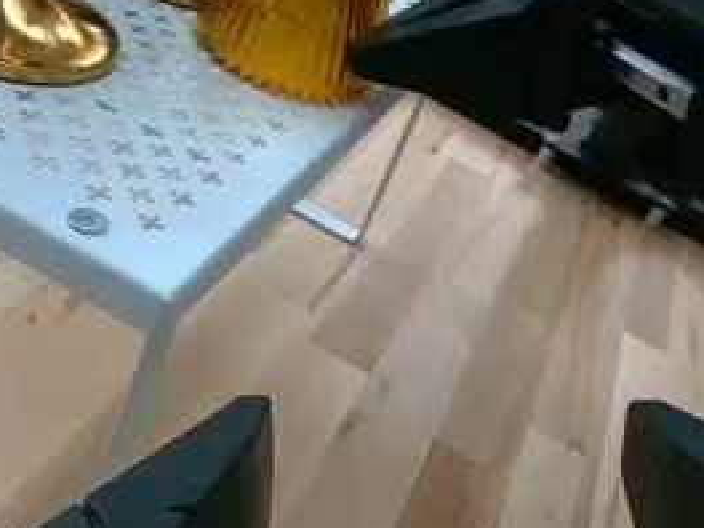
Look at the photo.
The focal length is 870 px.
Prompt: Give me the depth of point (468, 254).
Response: 59.6 centimeters

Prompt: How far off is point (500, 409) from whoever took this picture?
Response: 47.6 centimeters

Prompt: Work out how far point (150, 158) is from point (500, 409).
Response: 28.9 centimeters

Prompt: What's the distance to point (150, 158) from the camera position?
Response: 24.9 centimeters

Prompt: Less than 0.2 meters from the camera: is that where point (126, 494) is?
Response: Yes

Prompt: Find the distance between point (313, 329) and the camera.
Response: 47.0 centimeters

